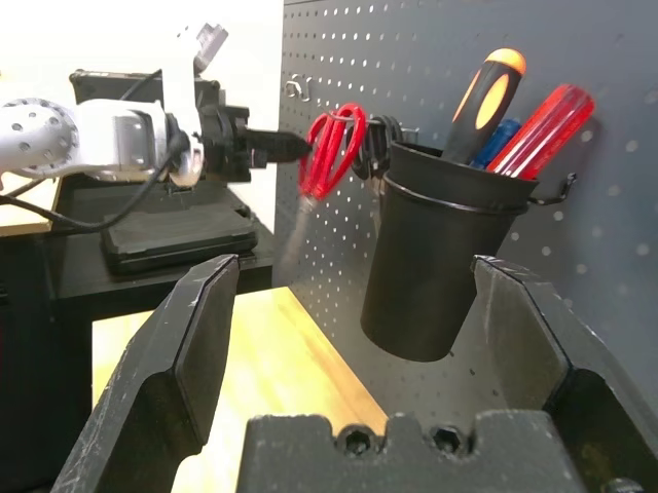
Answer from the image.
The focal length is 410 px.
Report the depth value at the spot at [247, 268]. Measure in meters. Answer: 0.957 meters
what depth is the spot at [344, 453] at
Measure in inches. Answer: 2.2 inches
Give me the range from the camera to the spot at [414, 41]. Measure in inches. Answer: 13.6 inches
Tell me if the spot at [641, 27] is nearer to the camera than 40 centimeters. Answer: Yes
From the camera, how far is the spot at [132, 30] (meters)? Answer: 1.315 meters
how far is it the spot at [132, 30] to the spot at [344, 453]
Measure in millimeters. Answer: 1575 millimeters
